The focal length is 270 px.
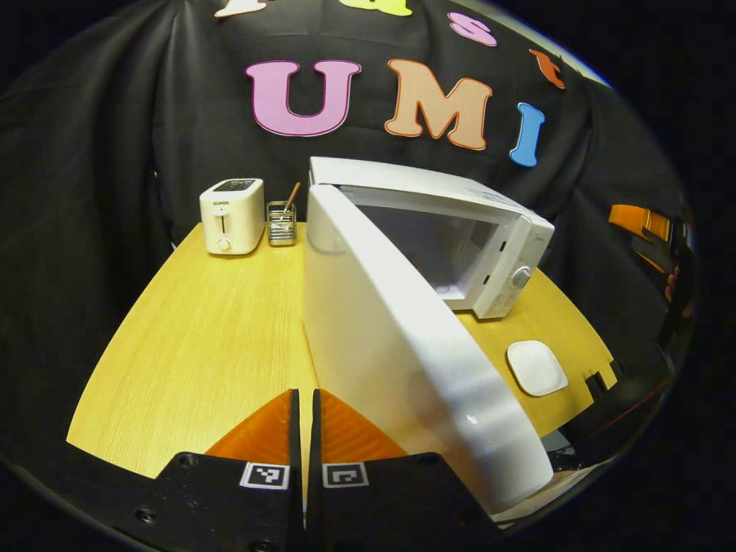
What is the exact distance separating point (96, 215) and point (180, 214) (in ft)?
1.118

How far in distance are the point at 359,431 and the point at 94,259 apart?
61.3cm

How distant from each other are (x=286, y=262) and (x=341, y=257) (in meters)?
0.389

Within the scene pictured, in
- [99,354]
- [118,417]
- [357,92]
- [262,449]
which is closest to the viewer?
[262,449]

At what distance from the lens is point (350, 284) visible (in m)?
0.180

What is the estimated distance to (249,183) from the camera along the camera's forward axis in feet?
1.797

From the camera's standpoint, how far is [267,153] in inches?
25.53

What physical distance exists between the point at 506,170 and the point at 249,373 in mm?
967

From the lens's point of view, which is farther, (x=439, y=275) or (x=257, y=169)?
(x=257, y=169)

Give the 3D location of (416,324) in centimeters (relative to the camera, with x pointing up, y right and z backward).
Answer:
(-2.6, 2.4, -12.1)

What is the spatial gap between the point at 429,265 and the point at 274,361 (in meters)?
0.371

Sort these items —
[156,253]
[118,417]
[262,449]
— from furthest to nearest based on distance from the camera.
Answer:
1. [156,253]
2. [118,417]
3. [262,449]

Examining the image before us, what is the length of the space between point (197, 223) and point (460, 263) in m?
0.761

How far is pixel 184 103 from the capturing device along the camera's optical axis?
0.449 m

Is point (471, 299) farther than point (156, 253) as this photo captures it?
No

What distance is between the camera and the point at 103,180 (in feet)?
1.040

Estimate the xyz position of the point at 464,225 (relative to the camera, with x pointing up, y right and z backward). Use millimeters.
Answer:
(108, 188, -469)

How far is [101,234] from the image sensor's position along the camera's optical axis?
1.093ft

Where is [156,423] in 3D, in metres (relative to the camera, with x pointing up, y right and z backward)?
(-0.204, -0.237, -0.182)

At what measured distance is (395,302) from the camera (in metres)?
0.133

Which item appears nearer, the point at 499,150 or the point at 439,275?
the point at 439,275

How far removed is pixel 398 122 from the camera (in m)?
0.614

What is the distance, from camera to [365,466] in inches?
2.54
